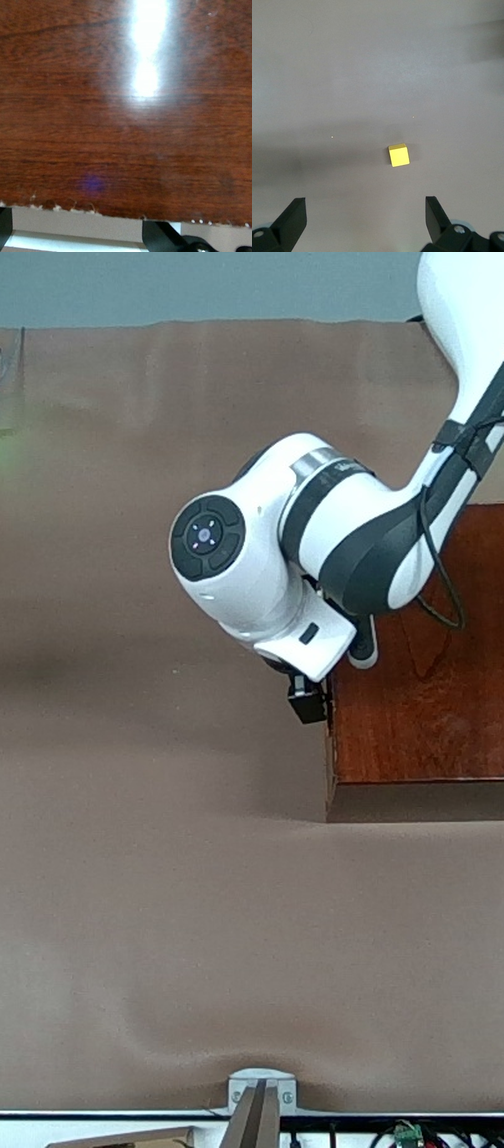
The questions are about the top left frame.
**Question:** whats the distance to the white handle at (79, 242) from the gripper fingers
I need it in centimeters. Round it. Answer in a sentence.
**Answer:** From the fingertips, the distance to the white handle at (79, 242) comes to 2 centimeters.

